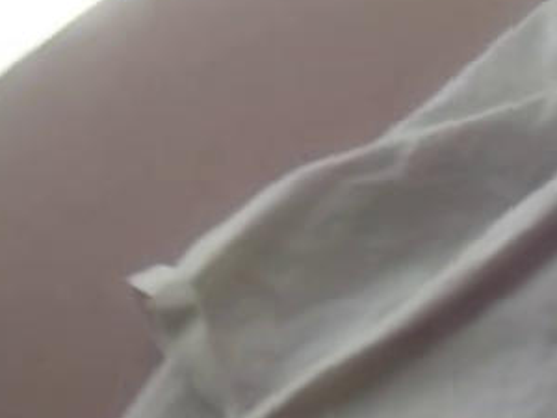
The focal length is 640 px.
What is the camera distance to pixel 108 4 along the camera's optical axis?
447 millimetres

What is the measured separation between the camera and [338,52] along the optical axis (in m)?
0.393

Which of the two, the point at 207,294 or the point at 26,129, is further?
the point at 26,129

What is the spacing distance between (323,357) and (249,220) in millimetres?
70

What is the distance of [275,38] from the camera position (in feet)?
1.329

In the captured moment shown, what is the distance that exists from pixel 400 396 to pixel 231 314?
0.078m

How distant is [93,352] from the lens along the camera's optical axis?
290 mm

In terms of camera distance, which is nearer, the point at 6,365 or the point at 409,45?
the point at 6,365

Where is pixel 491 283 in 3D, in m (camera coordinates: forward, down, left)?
(0.252, 0.029, -0.087)

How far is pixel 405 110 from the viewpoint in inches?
14.23

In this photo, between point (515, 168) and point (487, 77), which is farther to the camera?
point (487, 77)

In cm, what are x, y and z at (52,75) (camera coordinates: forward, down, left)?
(40.7, -9.4, 14.9)

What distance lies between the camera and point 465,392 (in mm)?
229

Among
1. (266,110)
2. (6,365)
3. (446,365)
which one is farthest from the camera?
(266,110)

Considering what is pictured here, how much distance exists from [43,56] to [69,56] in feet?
0.071

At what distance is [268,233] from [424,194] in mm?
75

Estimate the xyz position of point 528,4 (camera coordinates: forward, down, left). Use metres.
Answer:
(0.418, -0.152, -0.174)

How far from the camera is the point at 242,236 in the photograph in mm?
279

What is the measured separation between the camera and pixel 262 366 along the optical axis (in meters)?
0.255

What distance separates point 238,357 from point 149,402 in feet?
0.139

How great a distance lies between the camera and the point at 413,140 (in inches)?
11.88

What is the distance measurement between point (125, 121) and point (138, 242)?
0.290ft

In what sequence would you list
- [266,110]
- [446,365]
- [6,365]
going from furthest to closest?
[266,110], [6,365], [446,365]
